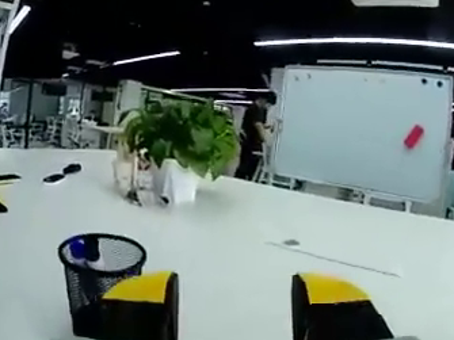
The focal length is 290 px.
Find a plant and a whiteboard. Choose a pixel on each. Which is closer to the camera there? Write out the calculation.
Plant: at (190, 133), depth ≈ 76.4 cm
Whiteboard: at (346, 119), depth ≈ 132.4 cm
Compare the depths: 76.4 < 132.4
Answer: plant
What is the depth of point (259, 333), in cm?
28.1
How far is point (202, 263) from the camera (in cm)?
46.3
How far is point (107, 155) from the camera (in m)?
1.717
